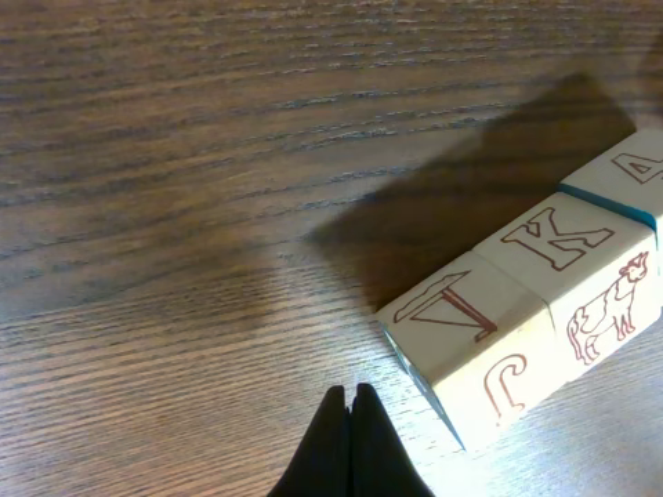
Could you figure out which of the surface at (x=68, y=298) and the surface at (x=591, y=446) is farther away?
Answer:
The surface at (x=591, y=446)
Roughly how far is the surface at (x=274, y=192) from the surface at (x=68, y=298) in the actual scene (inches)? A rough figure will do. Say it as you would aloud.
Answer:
Two inches
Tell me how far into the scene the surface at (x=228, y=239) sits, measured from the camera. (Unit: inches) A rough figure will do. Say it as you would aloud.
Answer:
Four inches
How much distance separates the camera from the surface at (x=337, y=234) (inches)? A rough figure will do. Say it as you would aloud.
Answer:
Four inches
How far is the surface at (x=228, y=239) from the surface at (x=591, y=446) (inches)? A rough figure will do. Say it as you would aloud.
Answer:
Seven inches
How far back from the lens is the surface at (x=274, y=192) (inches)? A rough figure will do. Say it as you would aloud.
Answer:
Four inches
